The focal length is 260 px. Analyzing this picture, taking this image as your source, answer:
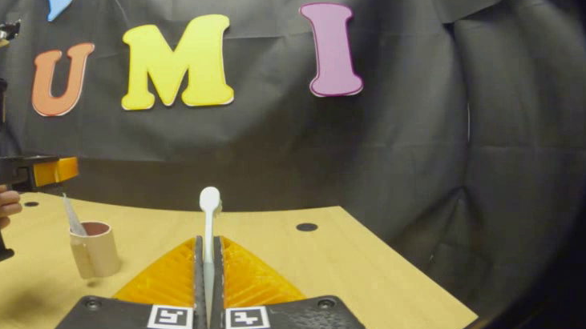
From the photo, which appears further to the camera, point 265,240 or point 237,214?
point 237,214

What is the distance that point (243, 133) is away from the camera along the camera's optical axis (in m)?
0.667

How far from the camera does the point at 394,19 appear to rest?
616mm

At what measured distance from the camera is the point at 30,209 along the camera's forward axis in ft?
1.598

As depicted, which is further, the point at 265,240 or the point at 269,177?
the point at 269,177

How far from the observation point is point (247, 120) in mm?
658

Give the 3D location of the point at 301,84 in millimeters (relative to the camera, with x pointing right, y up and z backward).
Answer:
(30, 228, -635)

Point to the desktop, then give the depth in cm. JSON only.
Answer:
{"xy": [339, 260], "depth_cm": 45.4}

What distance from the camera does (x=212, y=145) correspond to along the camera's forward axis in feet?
2.209

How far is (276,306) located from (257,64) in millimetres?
658

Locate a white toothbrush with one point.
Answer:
[208, 212]

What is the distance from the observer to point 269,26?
0.614 meters

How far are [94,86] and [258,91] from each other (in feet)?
1.799

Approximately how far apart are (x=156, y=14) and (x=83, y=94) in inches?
15.93

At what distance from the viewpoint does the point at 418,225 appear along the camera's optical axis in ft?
2.475

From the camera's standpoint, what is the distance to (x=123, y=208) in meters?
0.685

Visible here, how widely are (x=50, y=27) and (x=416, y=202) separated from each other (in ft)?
5.064

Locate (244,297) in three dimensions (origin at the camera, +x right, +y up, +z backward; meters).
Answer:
(-0.014, -0.063, -0.092)
